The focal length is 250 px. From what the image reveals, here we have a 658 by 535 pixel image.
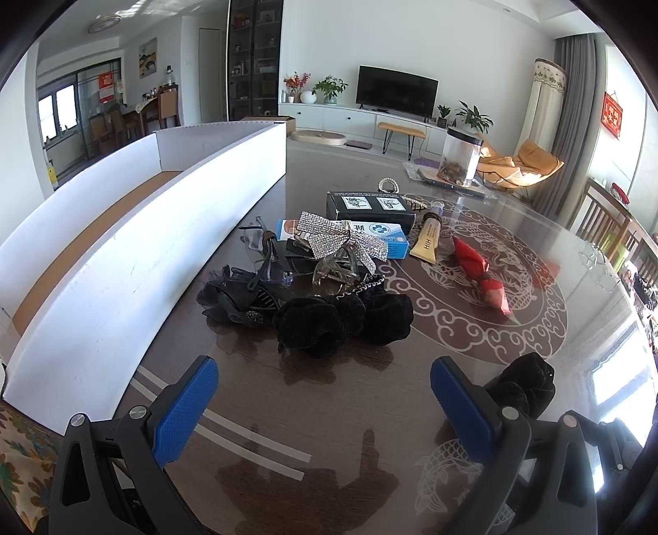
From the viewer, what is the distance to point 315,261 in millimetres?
245

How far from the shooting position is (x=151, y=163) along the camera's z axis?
16.20 inches

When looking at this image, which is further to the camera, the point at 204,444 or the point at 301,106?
the point at 301,106

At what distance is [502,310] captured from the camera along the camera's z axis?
0.21 meters

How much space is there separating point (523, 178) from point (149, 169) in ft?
7.40

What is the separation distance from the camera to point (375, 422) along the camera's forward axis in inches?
6.15

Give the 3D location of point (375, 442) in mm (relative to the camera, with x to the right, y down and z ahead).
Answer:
(36, 106, 146)

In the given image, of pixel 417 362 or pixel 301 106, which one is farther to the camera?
pixel 301 106

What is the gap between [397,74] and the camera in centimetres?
198.7

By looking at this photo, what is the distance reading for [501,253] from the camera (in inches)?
12.56

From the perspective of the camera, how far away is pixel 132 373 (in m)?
0.16

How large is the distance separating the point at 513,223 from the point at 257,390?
549mm

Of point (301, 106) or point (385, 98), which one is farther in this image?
point (301, 106)

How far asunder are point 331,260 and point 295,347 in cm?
8.1

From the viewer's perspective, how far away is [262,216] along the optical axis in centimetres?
32.8

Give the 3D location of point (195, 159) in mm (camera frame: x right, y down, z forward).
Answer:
(-264, -264, 437)

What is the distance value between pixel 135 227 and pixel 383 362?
21.4 cm

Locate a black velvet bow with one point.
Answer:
[343,323]
